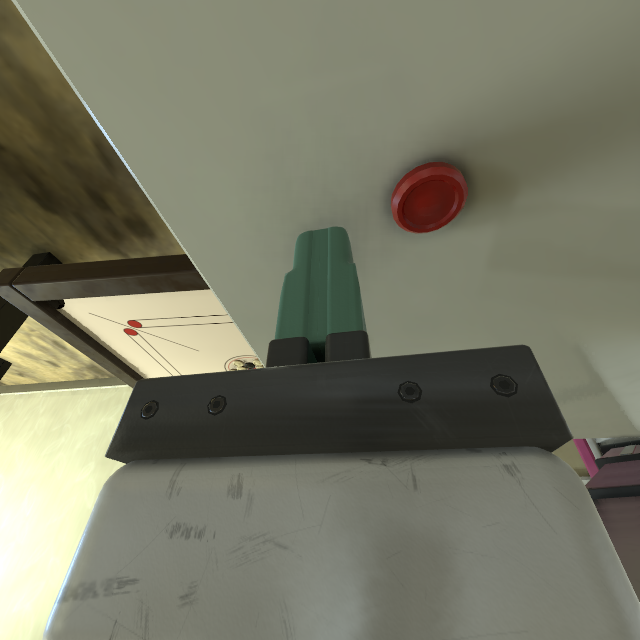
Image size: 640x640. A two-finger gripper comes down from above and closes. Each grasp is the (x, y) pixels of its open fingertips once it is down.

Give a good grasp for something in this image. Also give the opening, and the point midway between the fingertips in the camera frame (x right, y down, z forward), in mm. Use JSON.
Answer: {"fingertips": [[369, 223], [493, 163]], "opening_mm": 53, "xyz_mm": [46, -54, 129]}

